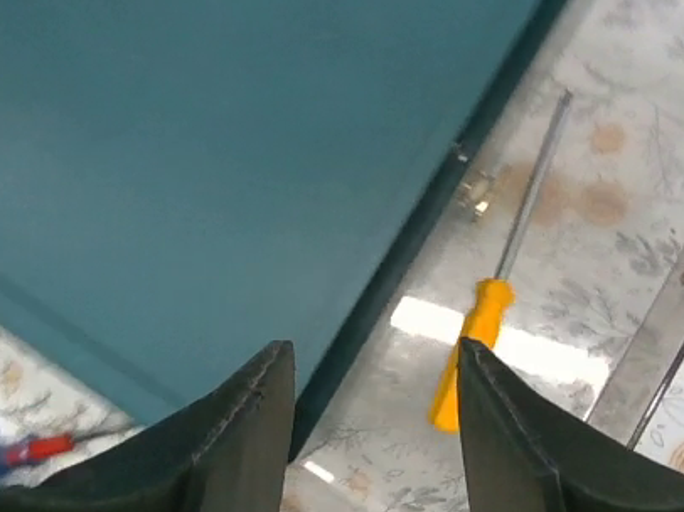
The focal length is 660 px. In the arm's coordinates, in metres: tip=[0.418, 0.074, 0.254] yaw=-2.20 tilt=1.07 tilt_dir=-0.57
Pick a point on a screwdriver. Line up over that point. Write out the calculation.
Screwdriver: at (494, 297)
Where the gripper would land: (425, 381)
Gap right in the image ≈ 0.040 m
Gap up in the image ≈ 0.047 m
Image right, in the arm's axes = (cos(yaw), sin(yaw)) = (cos(-2.20), sin(-2.20)) = (-0.589, -0.808)
Image up, in the arm's axes = (-sin(yaw), cos(yaw)) = (0.808, -0.589)
Move = gap right × image right + gap up × image up = 0.040 × (-0.589, -0.808) + 0.047 × (0.808, -0.589) = (0.014, -0.060) m
New position = tip + move = (0.418, 0.074) + (0.014, -0.060) = (0.432, 0.014) m
Length of the move = √(0.014² + (-0.060)²) = 0.062 m
Lined up before moving (within 0.02 m)? 0.062 ≥ 0.02, so no
